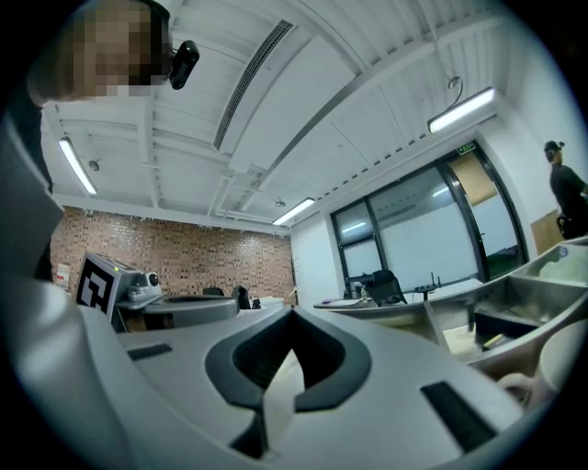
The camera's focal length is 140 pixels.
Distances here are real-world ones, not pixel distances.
I want to know how far point (287, 240) is from point (170, 289).
3.39 meters
What's the length of the vector from point (397, 160) to point (268, 240)?
3.76 meters
If you measured straight from point (322, 126) to point (294, 170) with a ruler, what would you get?
1.06 meters
How far does point (268, 240) lie from the point of view of this shot?
4.08 meters
Tell me how far into the scene point (239, 109) sits, measured from the camera.
1.05 meters
Point (322, 126) and point (294, 170): which is further from the camera?
Point (294, 170)
What's the range from the camera to point (170, 289)?
2.27 meters
